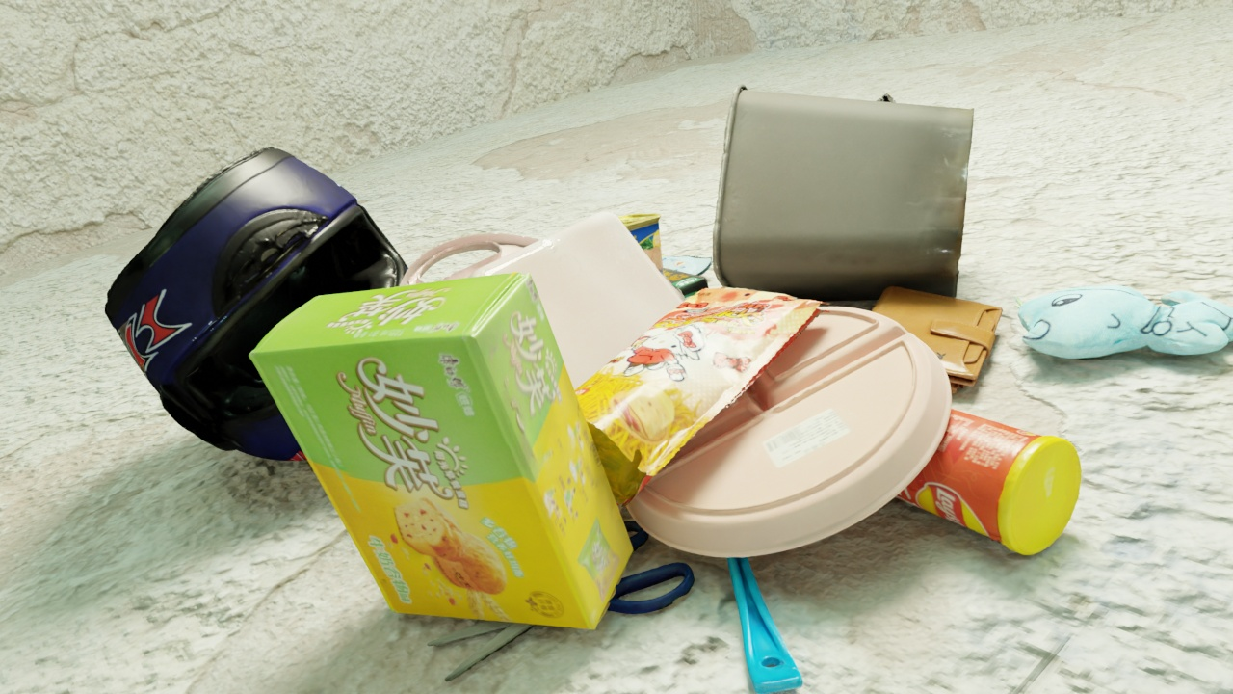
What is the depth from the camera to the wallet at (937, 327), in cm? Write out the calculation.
Edge pixels: (871, 310), (995, 340)
True size across the view ≈ 10.9 cm
Apparent size = √((995 − 871)² + (340 − 310)²) = 128 px
Focal length ≈ 880 px
Distance = focal length × true size / apparent size = 880 × 10.9 / 128 = 74.9 cm
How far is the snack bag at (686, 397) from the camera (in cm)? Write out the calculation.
Edge pixels: (613, 495), (817, 301)
True size across the view ≈ 19.3 cm
Apparent size = √((817 − 613)² + (495 − 301)²) = 282 px
Distance = focal length × true size / apparent size = 880 × 19.3 / 282 = 60.2 cm
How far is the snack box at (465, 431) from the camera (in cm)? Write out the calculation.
Edge pixels: (380, 288), (504, 622)
True size across the view ≈ 21.2 cm
Apparent size = √((504 − 380)² + (622 − 288)²) = 356 px
Distance = focal length × true size / apparent size = 880 × 21.2 / 356 = 52.4 cm
